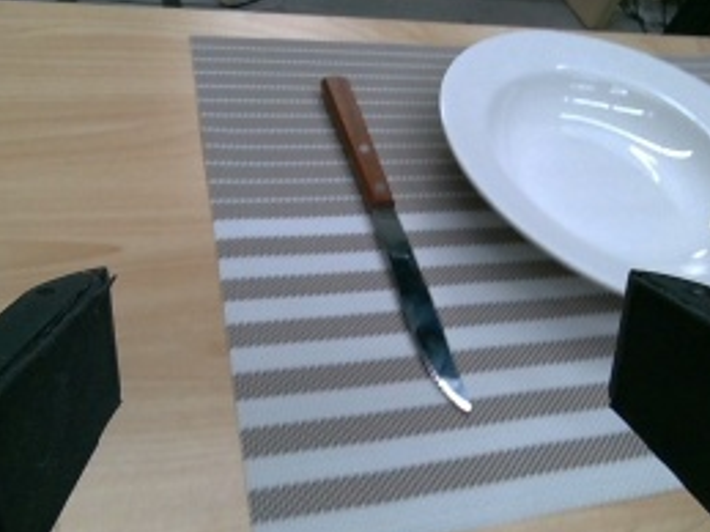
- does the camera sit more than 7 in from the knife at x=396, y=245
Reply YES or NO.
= YES
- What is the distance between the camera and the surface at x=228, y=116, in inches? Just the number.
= 12.8
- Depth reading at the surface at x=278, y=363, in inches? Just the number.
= 9.6
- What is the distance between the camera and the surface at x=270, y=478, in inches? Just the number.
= 8.4
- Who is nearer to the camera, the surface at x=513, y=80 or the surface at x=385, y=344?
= surface at x=385, y=344
